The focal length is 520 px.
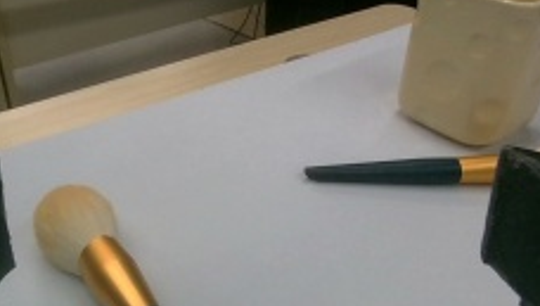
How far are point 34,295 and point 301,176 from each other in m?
0.182

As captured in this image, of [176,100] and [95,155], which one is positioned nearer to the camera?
[95,155]

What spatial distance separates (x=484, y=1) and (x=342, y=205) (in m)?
0.156

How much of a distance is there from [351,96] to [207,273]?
0.236 meters

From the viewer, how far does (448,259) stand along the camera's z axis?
0.980ft

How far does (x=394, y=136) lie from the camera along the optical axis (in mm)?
402

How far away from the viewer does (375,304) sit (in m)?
0.268

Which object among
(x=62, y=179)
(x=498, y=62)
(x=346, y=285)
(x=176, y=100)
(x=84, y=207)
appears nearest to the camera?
(x=84, y=207)

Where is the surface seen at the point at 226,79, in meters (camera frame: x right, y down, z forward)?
(-0.045, -0.073, 0.510)

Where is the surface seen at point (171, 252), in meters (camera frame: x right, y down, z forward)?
(-0.055, 0.055, 0.283)

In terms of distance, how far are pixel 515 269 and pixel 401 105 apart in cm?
33.9

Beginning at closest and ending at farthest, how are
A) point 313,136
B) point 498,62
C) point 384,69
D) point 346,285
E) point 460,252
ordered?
point 346,285 → point 460,252 → point 498,62 → point 313,136 → point 384,69

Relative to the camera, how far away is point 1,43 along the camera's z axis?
1.324 m

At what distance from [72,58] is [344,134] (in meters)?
1.316

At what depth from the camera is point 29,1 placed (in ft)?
4.385

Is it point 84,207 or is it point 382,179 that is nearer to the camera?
point 84,207

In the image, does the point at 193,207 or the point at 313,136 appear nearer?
the point at 193,207

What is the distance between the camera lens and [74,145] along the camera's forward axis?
14.22 inches

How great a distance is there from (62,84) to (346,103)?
1308 millimetres

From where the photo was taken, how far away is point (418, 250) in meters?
0.302

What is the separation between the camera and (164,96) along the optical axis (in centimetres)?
47.5

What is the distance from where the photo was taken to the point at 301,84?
18.33 inches

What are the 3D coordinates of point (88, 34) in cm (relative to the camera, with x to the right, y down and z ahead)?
(-55.6, -36.4, 150.8)
